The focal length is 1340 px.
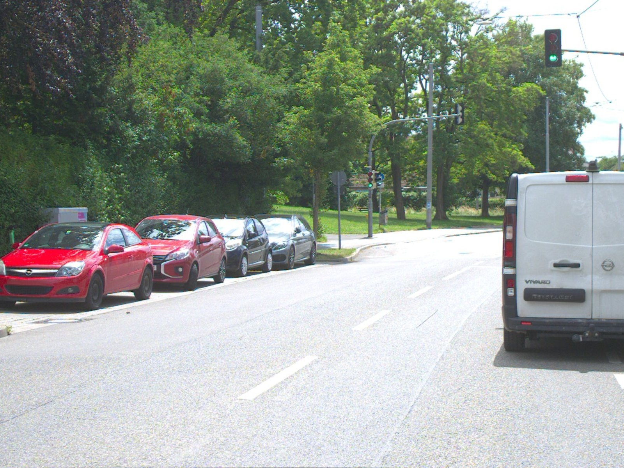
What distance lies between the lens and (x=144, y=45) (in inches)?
1423

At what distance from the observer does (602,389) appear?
38.6 feet

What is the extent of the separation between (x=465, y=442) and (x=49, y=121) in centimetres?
2668

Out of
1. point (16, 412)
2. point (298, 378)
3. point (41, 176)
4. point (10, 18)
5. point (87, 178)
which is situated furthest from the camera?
point (87, 178)

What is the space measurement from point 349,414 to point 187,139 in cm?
2832

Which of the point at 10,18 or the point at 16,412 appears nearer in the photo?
the point at 16,412

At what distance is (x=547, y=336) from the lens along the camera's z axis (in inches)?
531

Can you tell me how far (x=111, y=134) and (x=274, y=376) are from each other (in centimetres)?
2397

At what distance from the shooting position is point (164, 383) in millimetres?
11669

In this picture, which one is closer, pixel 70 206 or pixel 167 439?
pixel 167 439

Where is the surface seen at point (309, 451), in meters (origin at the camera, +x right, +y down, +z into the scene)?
(-0.02, 1.38, 8.56)

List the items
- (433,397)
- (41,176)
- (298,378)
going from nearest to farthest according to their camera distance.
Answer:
(433,397) → (298,378) → (41,176)

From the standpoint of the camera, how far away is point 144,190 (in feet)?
117

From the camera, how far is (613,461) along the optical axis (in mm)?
8544

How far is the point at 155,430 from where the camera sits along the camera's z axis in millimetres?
9339

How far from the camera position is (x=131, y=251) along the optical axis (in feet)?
73.4

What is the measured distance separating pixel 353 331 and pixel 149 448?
314 inches

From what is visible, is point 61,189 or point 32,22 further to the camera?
point 61,189

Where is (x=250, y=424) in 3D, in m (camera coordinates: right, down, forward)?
(-0.44, 1.34, 9.50)

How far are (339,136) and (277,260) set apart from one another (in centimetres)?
899

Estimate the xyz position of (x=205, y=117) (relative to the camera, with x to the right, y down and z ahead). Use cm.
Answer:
(-328, -356, 4104)

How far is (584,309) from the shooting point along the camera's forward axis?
13.4 m

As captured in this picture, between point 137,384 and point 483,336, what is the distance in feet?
19.1
